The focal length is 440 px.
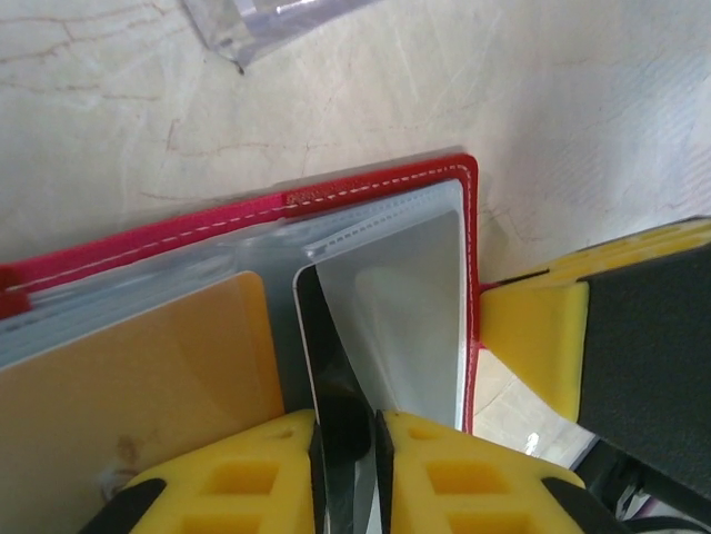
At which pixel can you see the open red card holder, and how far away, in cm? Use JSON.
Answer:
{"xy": [333, 191], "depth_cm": 8.9}

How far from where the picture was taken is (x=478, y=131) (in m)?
0.117

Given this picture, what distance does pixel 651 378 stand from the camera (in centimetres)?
9.4

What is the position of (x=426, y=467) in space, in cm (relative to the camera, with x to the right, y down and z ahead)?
(1.2, 3.1, 6.7)

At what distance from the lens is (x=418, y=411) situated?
12.0 centimetres

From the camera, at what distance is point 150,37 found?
0.207 ft

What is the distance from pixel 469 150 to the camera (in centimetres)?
11.6

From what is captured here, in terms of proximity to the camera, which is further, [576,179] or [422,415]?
[576,179]

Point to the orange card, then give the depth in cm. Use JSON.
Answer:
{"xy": [144, 379], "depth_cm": 6.5}

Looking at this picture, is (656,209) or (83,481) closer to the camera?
(83,481)

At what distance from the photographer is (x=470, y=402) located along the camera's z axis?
0.144 meters

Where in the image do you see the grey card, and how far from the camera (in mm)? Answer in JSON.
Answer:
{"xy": [333, 373], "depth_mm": 88}

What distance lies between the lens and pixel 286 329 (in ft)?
0.268

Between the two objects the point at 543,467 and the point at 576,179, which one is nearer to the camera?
the point at 543,467

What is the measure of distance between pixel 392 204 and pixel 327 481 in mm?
60

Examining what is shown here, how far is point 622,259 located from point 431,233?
48mm

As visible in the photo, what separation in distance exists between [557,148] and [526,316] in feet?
0.218

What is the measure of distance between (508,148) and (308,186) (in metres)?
0.071

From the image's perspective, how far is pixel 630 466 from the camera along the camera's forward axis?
0.894 feet

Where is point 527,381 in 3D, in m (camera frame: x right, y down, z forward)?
(0.047, 0.030, 0.115)
